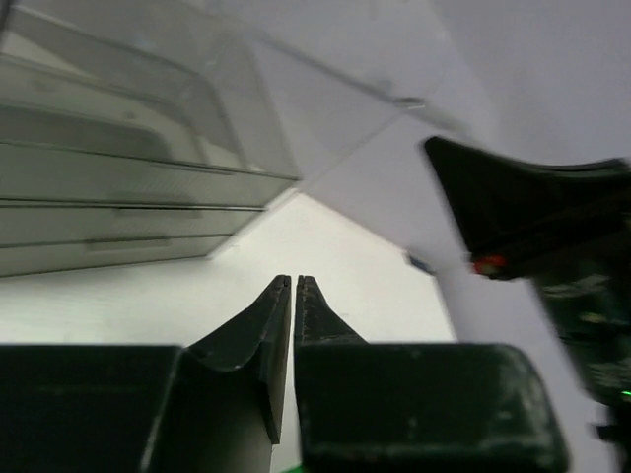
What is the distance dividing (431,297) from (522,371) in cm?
87.8

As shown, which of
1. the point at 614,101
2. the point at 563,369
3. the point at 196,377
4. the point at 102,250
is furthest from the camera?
the point at 563,369

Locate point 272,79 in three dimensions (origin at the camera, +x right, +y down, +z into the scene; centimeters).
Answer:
(-4.5, -20.5, 49.2)

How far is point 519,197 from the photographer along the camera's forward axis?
23.7cm

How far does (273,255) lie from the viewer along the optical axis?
0.54m

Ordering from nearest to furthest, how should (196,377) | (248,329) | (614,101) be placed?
(196,377)
(248,329)
(614,101)

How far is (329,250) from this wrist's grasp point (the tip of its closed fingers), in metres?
0.50

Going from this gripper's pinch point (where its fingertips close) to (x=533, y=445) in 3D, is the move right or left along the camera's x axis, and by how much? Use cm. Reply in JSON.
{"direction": "right", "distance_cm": 2.3}

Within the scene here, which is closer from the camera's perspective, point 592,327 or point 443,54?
point 592,327

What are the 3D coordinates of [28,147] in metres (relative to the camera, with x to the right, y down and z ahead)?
(-0.142, -0.047, 0.194)

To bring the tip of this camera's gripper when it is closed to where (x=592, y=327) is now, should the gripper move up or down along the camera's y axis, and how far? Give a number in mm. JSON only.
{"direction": "down", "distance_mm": 37}

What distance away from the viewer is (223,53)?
417 mm

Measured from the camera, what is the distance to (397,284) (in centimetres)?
77.4

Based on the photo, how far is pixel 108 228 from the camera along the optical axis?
11.59 inches

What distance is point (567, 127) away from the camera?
2.066ft

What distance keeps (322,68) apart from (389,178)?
0.25m

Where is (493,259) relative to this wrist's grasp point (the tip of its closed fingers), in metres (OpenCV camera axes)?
(0.121, -0.005, 0.090)

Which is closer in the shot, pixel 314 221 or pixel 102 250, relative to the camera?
pixel 102 250

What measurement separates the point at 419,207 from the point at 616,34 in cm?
37.6

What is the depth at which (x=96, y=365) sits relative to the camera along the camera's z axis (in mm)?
33

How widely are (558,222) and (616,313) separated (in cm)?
6.6

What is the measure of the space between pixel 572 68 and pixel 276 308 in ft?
2.07

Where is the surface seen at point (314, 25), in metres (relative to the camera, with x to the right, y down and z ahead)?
(0.007, -0.247, 0.441)

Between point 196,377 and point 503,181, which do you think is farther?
point 503,181

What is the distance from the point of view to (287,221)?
1.974 ft

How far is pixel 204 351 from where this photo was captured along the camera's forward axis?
0.249ft

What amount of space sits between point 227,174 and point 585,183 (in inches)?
9.18
